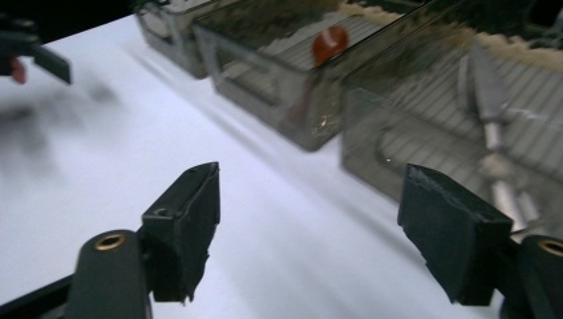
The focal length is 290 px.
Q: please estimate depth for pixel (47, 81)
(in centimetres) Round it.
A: about 38 centimetres
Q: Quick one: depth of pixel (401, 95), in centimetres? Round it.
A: about 27 centimetres
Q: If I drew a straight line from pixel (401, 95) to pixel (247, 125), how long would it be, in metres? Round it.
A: about 0.15 metres
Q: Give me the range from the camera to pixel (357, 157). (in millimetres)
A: about 206 millimetres
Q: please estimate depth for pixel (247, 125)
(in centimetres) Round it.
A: about 27 centimetres
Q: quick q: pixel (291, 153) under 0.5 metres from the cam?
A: yep
